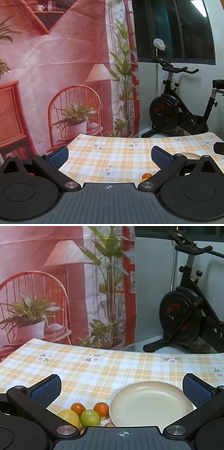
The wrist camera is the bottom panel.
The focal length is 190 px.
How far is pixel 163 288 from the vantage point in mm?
1697

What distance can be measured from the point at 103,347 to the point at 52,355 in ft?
1.727

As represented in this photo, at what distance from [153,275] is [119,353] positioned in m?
1.175

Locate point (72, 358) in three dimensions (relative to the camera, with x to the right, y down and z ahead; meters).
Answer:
(-0.144, 0.074, 0.668)

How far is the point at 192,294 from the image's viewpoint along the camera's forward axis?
1.300 meters

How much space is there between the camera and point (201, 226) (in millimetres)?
1456

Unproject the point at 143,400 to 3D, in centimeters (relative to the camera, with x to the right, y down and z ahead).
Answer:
(8.0, 15.8, 45.2)

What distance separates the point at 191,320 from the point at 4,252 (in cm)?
132.6

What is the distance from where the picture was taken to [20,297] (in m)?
0.754

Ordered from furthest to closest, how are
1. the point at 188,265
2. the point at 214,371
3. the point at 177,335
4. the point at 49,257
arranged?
the point at 177,335
the point at 188,265
the point at 49,257
the point at 214,371

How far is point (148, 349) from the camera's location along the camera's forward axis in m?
1.631

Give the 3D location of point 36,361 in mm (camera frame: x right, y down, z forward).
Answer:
(-277, 88, 647)

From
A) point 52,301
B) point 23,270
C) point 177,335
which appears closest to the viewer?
point 23,270

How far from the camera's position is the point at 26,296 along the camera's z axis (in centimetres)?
77.1

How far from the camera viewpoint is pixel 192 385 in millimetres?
109

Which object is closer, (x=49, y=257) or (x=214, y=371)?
(x=214, y=371)

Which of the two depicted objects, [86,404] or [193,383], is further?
[86,404]

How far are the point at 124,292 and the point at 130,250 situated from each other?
0.888 ft

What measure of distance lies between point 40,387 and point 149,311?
169.0cm

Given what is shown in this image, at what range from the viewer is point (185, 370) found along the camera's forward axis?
0.558m

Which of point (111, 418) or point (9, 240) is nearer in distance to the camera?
point (111, 418)

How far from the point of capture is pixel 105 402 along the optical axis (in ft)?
1.512

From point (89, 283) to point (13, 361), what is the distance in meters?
0.567
